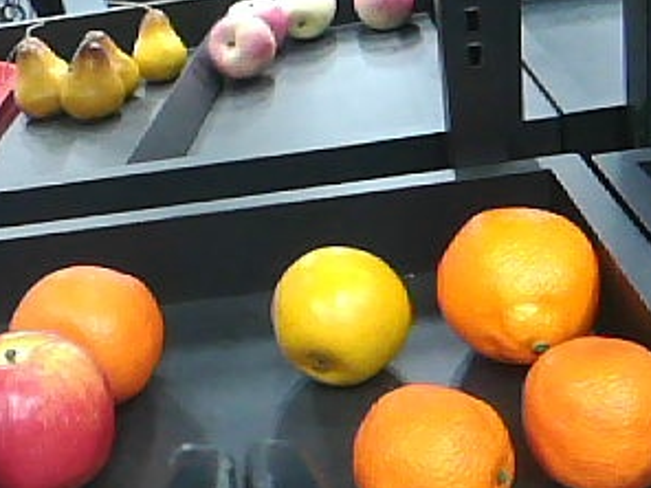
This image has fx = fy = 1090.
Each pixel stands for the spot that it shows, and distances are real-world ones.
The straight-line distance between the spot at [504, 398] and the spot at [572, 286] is 2.9 inches.
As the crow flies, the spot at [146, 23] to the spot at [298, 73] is 8.3 inches.
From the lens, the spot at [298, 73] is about 52.0 inches away.
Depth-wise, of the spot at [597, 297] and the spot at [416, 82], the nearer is the spot at [597, 297].
